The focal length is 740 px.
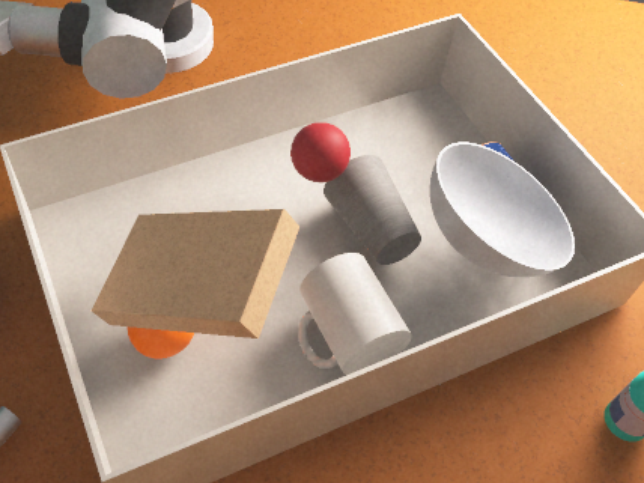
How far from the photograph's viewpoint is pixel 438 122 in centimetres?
102.1

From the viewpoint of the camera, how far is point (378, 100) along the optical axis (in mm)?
1032

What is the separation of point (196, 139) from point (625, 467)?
60.1cm

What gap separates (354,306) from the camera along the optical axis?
73.5 cm

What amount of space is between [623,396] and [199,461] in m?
0.42

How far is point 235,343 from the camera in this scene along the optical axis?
0.80 metres

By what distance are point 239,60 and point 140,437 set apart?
573 mm

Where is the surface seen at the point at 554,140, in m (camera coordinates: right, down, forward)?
(0.271, -0.119, 0.885)

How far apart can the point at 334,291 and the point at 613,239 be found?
13.15 inches

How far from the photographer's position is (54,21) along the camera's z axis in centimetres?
89.3

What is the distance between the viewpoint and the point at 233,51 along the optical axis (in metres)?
1.08

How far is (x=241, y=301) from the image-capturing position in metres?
0.64

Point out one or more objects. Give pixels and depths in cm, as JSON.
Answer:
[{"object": "bowl", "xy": [498, 212], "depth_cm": 86.3}, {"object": "cup", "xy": [373, 209], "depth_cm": 83.6}, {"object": "ball", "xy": [321, 152], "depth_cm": 80.8}, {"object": "box", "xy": [199, 271], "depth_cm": 68.6}]

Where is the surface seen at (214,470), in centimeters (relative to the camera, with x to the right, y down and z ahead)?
(-10.2, 21.6, 69.5)

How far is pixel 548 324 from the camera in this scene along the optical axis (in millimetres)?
806
